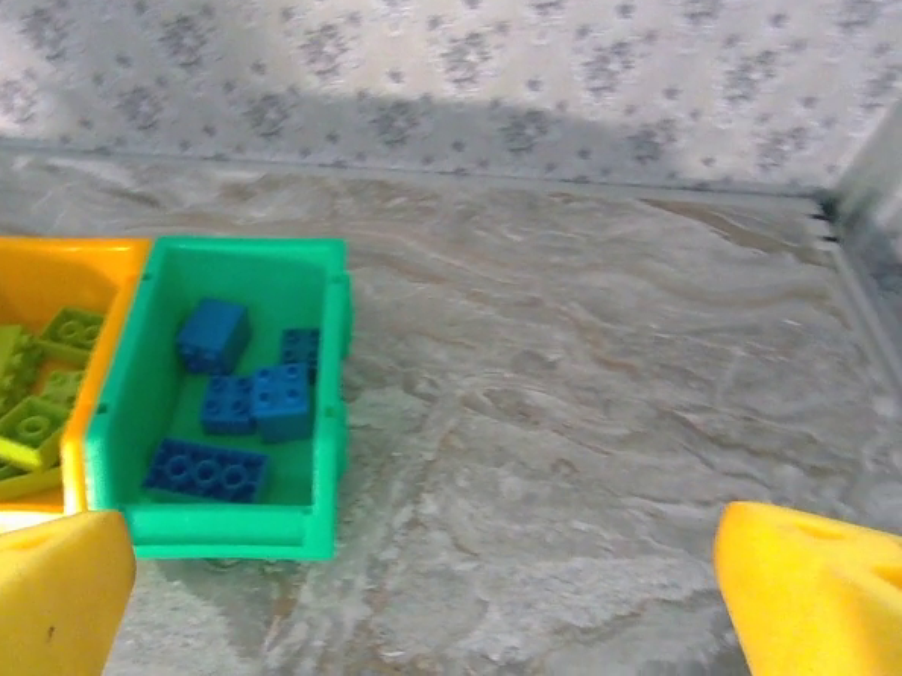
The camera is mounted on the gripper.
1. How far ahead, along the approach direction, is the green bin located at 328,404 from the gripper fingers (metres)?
Approximately 0.185 m.
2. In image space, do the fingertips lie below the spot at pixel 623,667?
No.
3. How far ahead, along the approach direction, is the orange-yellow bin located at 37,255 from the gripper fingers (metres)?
Approximately 0.277 m.
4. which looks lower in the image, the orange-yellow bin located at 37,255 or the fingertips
The fingertips.
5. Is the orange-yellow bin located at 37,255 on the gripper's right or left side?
Left.
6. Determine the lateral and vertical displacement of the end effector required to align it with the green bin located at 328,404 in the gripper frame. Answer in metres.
Left by 0.046 m and down by 0.100 m.
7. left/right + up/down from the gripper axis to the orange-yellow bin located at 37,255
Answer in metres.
Left by 0.237 m and down by 0.052 m.
